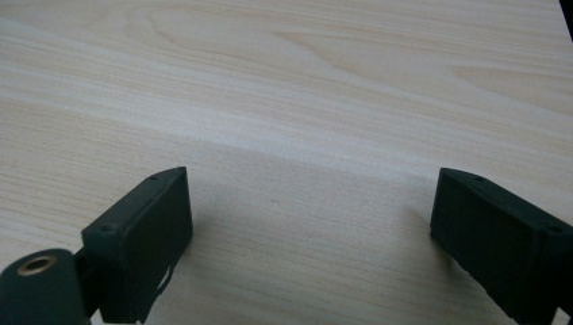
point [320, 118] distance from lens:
125 mm
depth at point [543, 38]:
147 mm
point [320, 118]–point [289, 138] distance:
17 mm
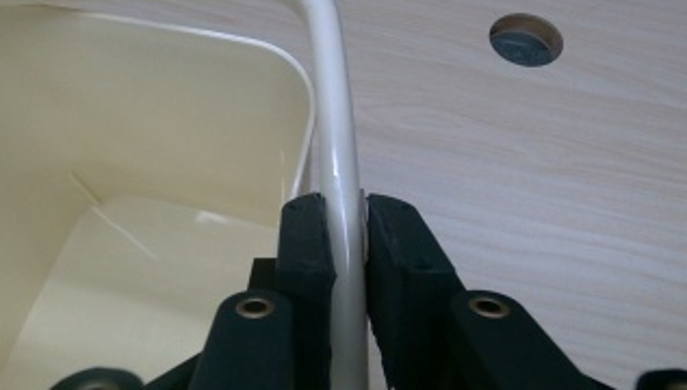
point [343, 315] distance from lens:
90 mm
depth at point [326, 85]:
119 mm
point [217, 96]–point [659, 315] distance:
249 mm
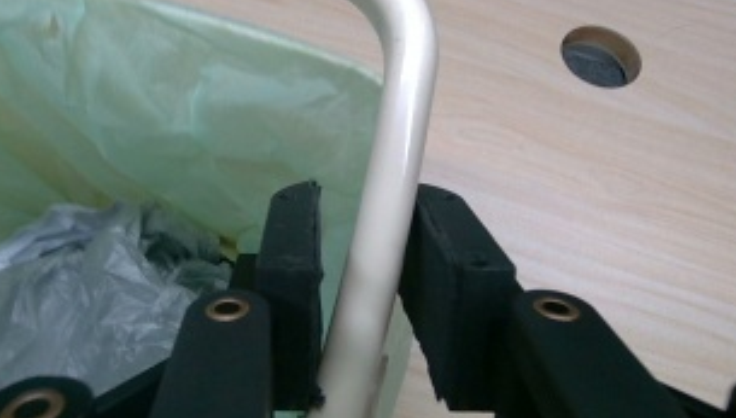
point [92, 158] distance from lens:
166 mm
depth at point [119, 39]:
146 mm
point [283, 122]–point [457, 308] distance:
90 mm
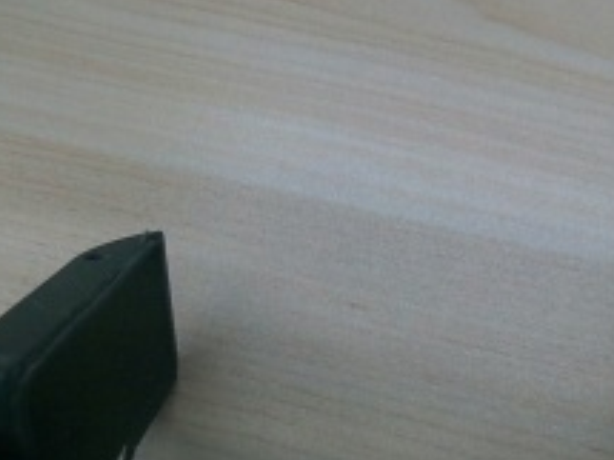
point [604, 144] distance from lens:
115 mm
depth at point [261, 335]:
106 mm
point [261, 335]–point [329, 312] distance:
12 mm
